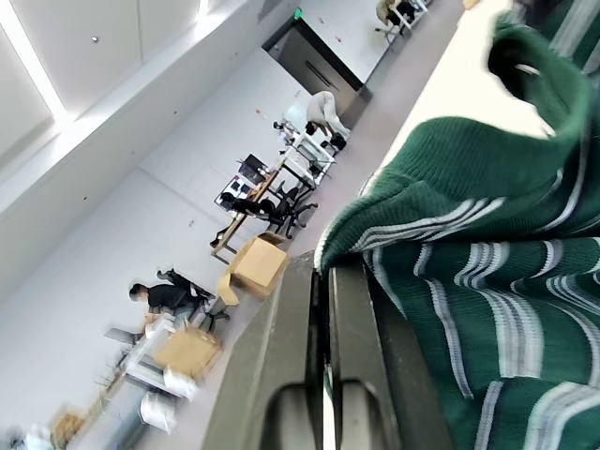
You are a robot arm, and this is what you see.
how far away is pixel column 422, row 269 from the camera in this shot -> 9.2cm
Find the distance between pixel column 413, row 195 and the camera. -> 7.3cm
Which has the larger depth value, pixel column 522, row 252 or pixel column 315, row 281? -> pixel column 522, row 252
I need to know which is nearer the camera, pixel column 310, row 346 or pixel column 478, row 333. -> pixel column 310, row 346
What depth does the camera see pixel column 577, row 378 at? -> 9.0cm
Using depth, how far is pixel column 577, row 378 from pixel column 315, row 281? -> 9.3cm
